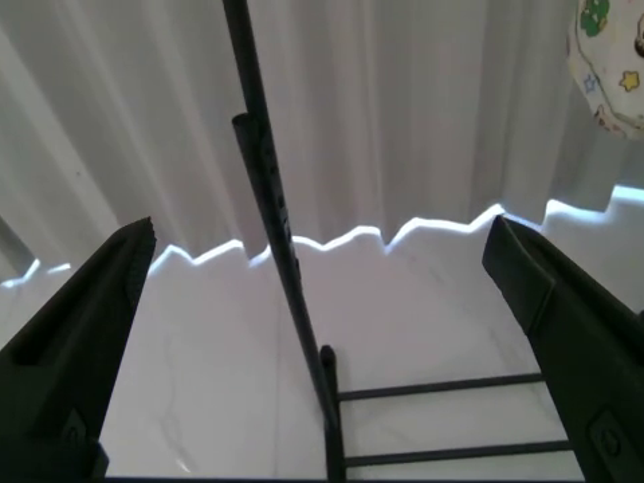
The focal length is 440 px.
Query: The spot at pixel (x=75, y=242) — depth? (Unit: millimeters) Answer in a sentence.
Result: That's 1267 mm.
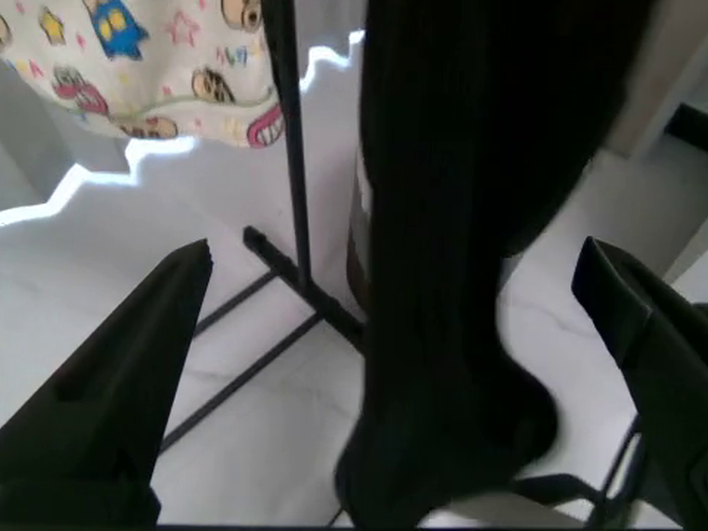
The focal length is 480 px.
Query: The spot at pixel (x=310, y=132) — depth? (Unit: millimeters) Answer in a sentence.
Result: That's 1284 mm.
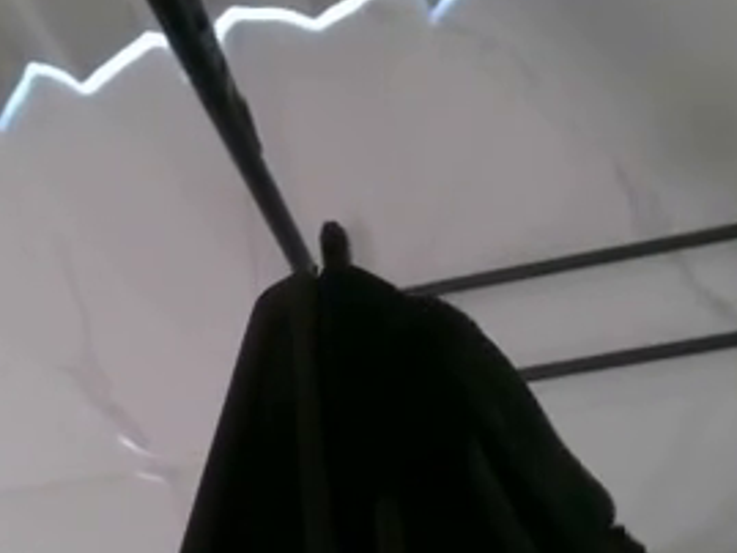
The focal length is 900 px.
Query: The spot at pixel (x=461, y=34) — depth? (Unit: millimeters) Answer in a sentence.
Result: That's 1370 mm.
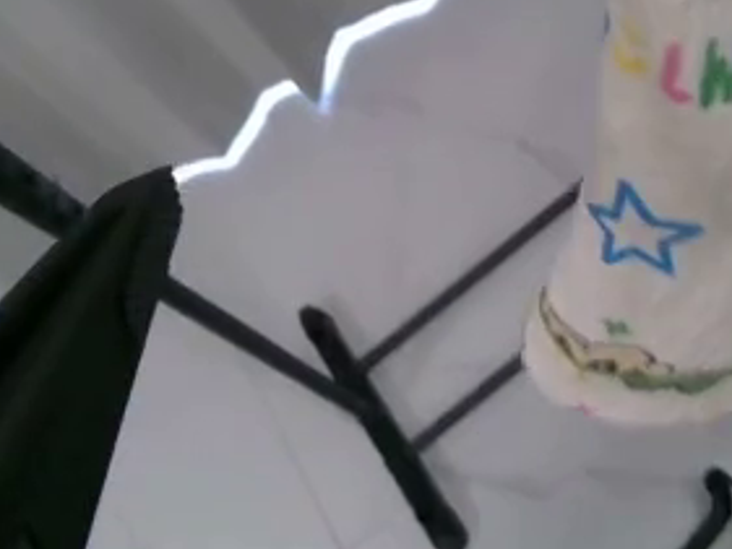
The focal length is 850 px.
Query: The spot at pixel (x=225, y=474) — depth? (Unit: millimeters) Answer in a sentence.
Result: That's 1165 mm.
